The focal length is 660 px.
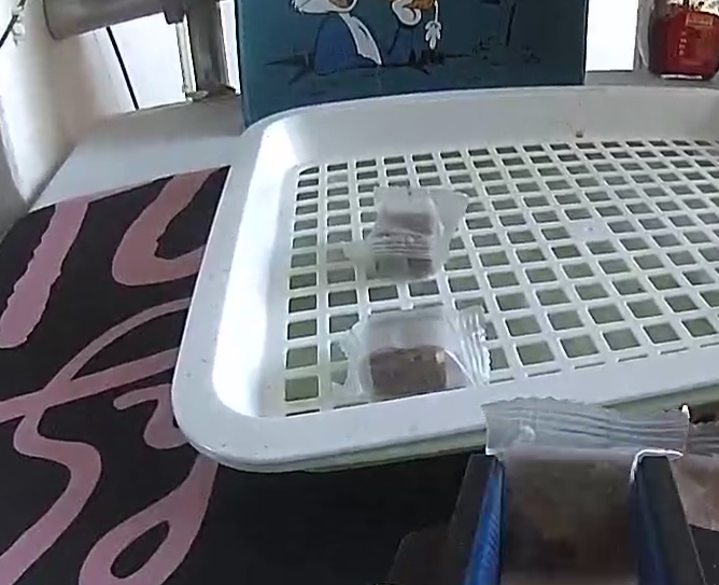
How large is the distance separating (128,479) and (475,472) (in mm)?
138

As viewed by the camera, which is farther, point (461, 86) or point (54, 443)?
point (461, 86)

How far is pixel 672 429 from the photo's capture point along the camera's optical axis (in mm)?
116

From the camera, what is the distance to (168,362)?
25.2 centimetres

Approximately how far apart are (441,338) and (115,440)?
0.121 meters

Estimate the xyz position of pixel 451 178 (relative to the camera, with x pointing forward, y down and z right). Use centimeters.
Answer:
(33.2, -5.8, 4.6)

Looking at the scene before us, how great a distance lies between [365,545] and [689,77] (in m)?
0.510

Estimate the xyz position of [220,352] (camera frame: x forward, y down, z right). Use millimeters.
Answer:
(198, 18, -43)

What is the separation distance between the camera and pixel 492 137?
365mm

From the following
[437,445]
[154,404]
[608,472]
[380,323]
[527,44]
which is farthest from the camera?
[527,44]

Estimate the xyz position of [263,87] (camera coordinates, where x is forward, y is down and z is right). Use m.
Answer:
(0.450, -0.141, -0.073)

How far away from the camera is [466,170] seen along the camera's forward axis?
33.9 centimetres

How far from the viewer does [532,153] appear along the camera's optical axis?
0.351 m

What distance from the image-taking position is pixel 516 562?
0.116 metres

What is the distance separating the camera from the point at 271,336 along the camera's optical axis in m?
0.240

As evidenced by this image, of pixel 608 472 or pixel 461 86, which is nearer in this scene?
pixel 608 472

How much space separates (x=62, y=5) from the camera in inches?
18.55

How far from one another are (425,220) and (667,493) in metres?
0.176

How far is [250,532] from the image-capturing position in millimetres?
184

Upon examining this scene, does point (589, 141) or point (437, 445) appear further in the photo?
point (589, 141)

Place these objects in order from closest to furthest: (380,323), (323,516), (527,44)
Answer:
1. (323,516)
2. (380,323)
3. (527,44)

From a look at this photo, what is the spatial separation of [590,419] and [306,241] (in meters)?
0.192

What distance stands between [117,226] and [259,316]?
15.0cm
